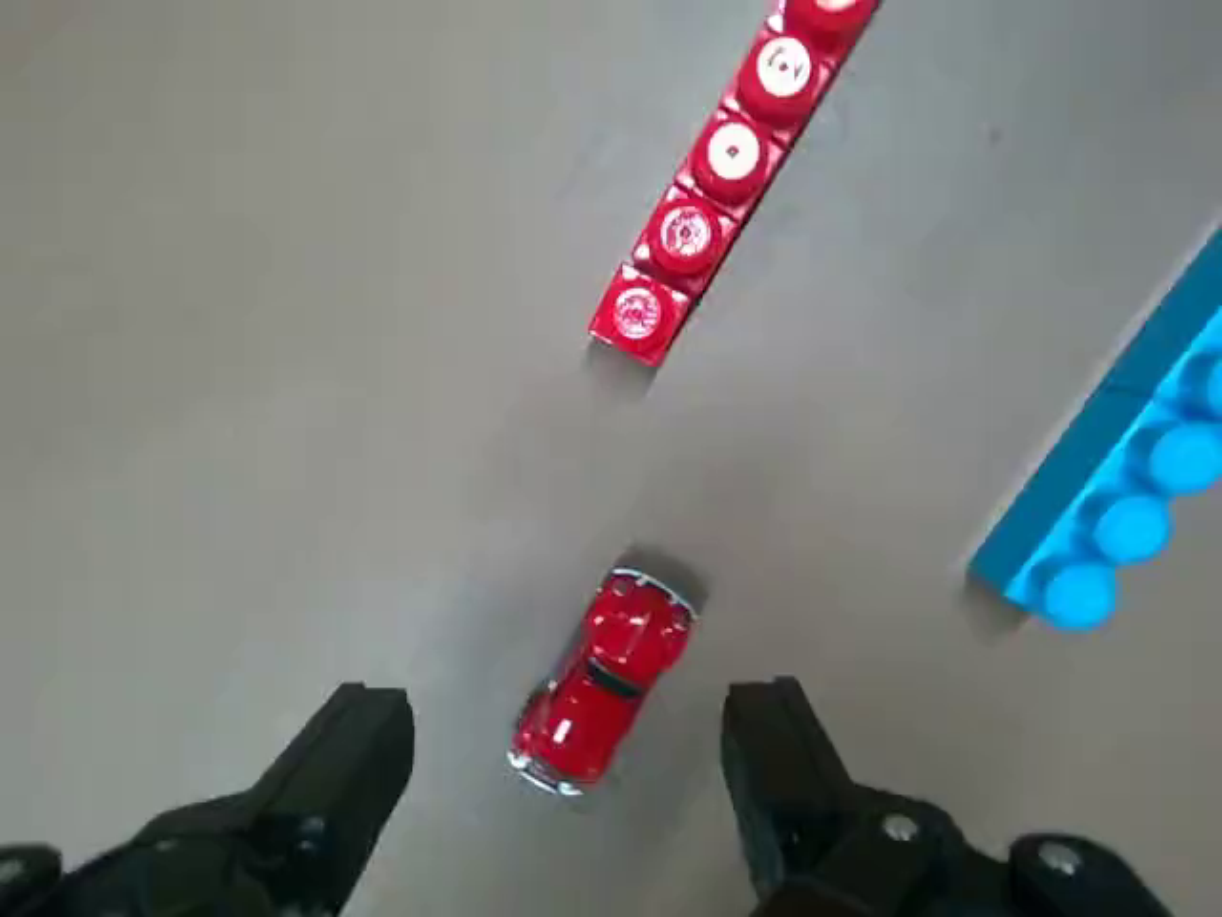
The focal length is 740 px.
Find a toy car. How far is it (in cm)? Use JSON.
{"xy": [631, 639], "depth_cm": 31.6}
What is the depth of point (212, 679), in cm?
36.9
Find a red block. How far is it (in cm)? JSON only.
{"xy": [638, 316], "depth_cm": 28.1}
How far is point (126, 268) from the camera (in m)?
0.333
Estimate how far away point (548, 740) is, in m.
0.320
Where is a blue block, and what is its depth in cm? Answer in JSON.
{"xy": [1138, 447], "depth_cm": 27.6}
